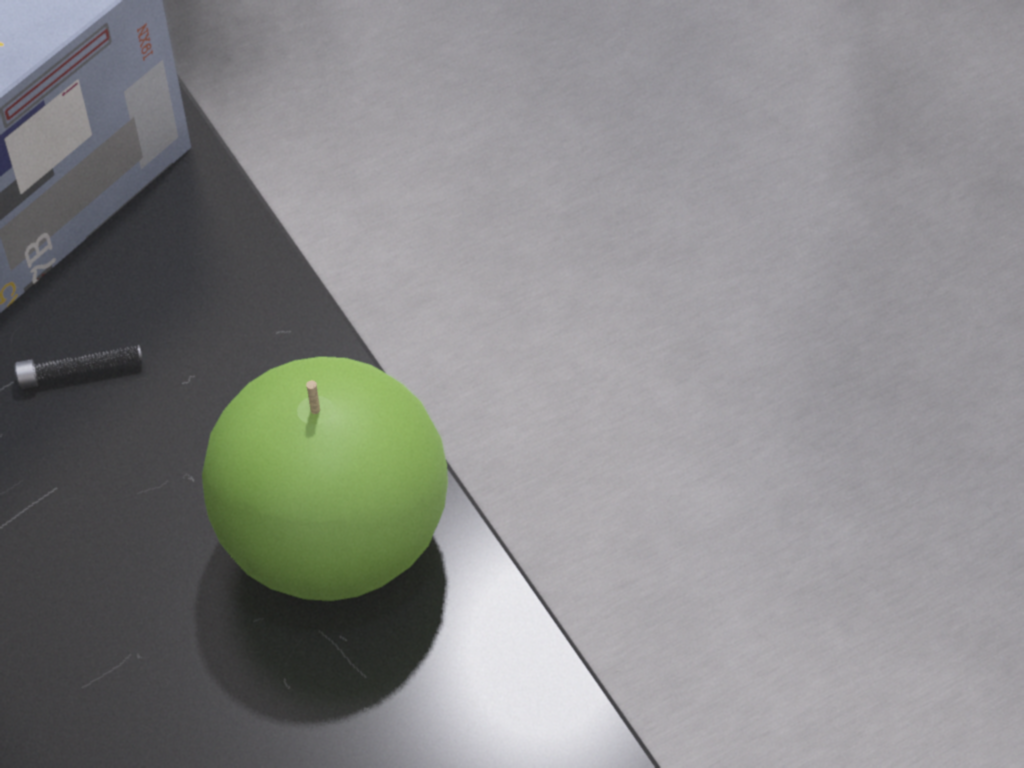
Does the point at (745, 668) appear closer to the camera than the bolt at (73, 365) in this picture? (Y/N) N
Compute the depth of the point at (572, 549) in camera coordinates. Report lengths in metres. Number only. 1.58
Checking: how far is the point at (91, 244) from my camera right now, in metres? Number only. 0.64
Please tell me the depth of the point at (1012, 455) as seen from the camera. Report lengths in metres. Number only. 1.63
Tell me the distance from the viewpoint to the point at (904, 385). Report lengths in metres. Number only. 1.67
